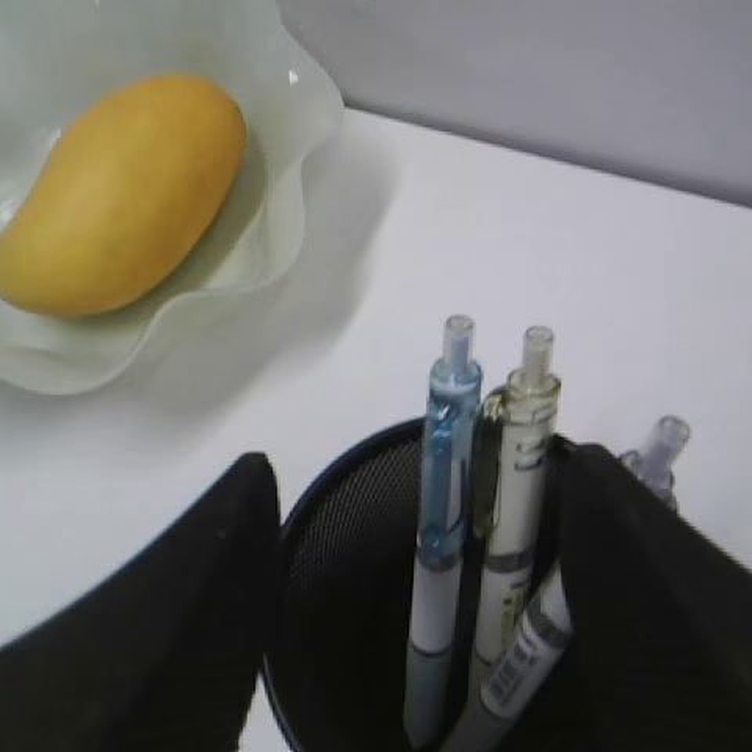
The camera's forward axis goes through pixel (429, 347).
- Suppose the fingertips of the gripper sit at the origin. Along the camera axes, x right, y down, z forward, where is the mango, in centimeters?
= -11.1, -8.0, 15.7
